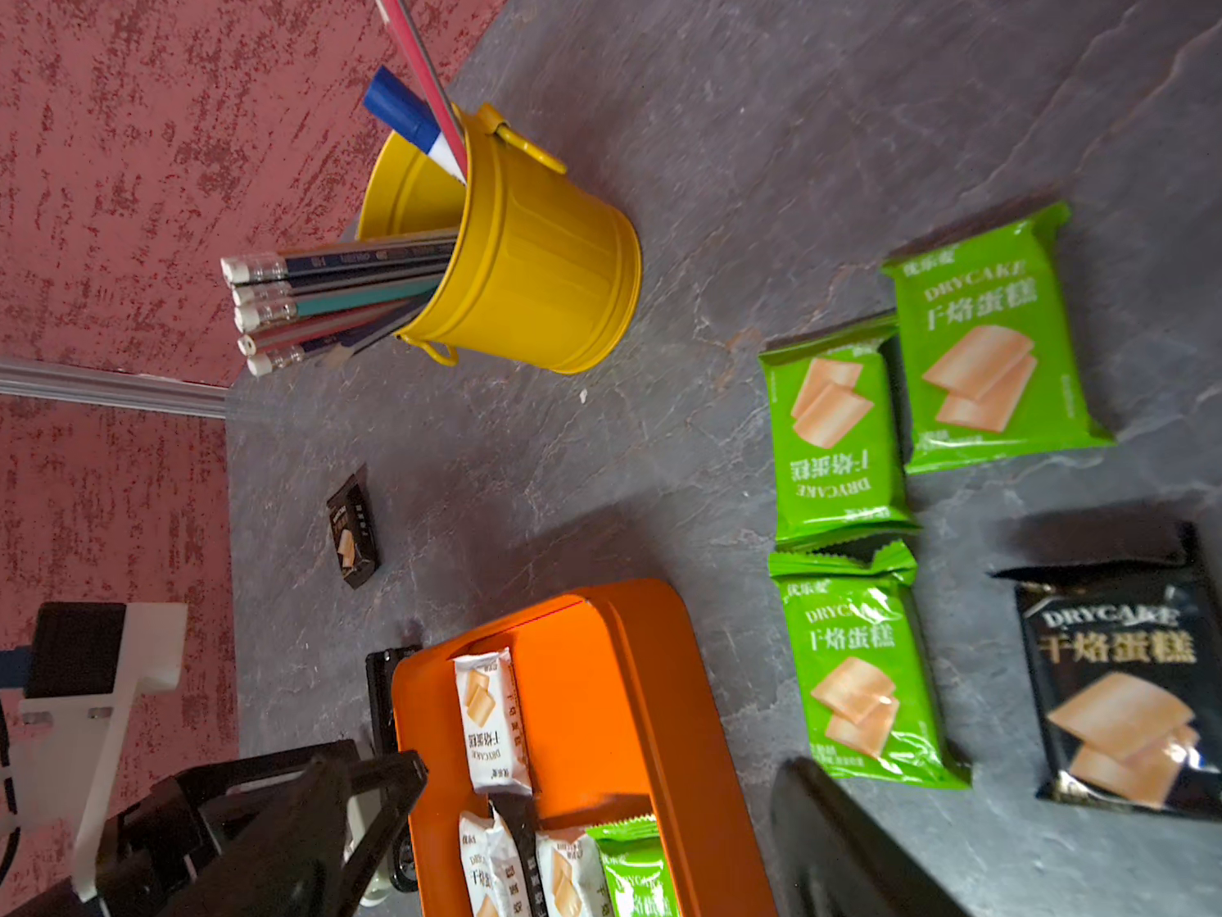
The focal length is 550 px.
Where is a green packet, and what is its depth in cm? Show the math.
Position in the image: (996, 394)
Edges: (976, 235), (1009, 456)
Apparent size = √((1009 − 976)² + (456 − 235)²) = 223 px
Real size ≈ 6.9 cm
Depth = focal length × real size ÷ apparent size = 550 × 6.9 ÷ 223 = 17.0 cm
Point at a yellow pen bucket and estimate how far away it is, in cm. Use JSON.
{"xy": [537, 295], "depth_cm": 25.5}
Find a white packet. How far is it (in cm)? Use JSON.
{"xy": [488, 694], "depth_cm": 34.2}
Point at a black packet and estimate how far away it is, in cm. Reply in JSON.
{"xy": [1121, 616], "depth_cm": 15.4}
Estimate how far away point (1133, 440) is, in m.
0.166
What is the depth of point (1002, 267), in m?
0.178
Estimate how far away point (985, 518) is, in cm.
19.0
